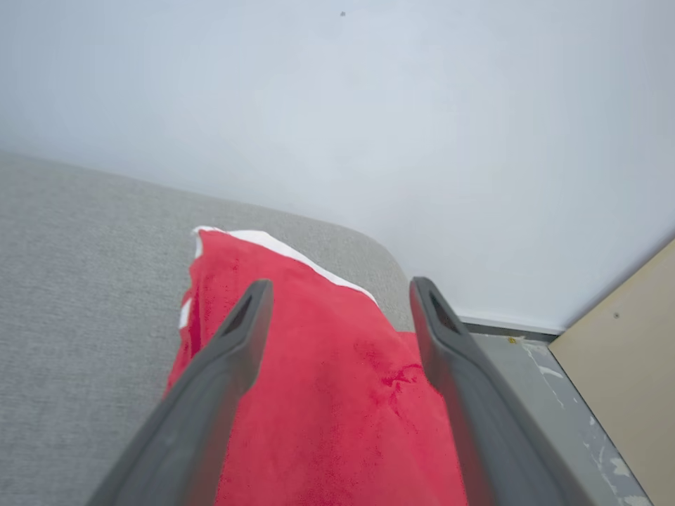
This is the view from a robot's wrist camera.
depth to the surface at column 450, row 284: 31 inches.
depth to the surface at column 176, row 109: 19 inches.
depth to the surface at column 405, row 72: 20 inches.
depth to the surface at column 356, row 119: 21 inches.
